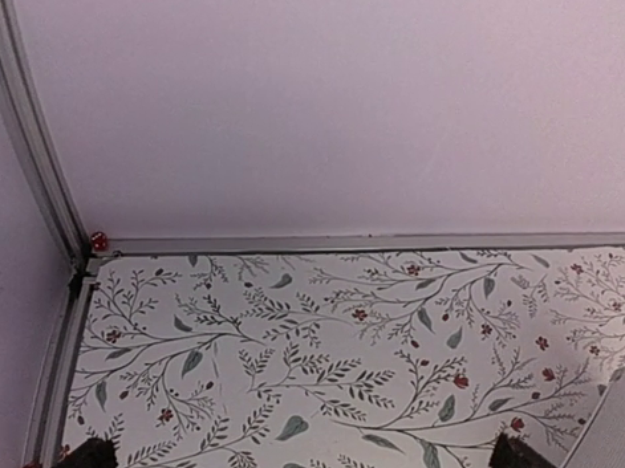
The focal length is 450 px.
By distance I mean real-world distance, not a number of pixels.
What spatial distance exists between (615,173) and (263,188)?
465 mm

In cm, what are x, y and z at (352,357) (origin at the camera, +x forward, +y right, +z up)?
(43.5, 4.0, -12.2)

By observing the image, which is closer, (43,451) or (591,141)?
(43,451)

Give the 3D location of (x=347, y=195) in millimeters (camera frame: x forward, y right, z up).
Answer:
(519, 40, 44)

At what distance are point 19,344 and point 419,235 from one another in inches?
19.00

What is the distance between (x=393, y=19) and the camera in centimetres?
36.8

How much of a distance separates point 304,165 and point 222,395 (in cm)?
25.2

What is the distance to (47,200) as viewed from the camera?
1.472 ft

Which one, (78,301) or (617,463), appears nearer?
(617,463)

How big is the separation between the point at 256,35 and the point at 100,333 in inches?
13.11

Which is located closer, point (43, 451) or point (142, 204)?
point (43, 451)

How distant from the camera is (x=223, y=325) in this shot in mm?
449

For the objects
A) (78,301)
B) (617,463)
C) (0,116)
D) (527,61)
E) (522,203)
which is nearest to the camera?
(617,463)

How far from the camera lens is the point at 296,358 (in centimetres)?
43.0

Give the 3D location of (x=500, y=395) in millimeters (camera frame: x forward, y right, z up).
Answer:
(409, 190, -162)

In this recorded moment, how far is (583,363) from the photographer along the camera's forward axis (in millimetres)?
436

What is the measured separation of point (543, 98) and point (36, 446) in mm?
653

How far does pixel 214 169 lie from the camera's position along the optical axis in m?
0.48

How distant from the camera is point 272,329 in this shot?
1.482ft

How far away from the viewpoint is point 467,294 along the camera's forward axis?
0.50m

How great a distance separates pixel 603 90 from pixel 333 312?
0.40 metres

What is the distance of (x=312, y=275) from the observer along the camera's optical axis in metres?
0.50

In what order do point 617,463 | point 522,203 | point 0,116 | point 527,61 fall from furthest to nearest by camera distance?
point 522,203 > point 527,61 > point 0,116 > point 617,463
